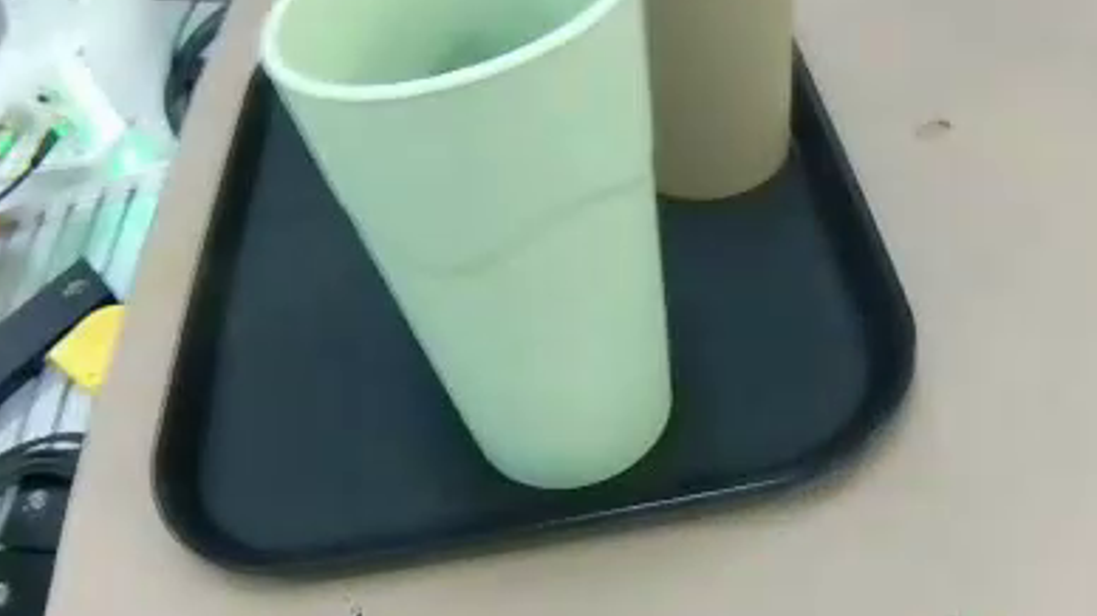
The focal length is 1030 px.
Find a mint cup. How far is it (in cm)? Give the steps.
Pixel: (453, 1)
Edge pixels: (343, 205), (653, 184)
Apparent span = √((653 − 343)² + (205 − 184)²) = 311 px
Real span ≈ 7.4 cm
Depth = focal length × real span ÷ apparent span = 1030 × 7.4 ÷ 311 = 24.5 cm
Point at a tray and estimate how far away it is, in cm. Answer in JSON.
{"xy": [315, 453], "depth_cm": 33.6}
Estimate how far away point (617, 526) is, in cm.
30.9
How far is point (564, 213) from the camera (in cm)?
22.5
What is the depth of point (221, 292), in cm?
39.2
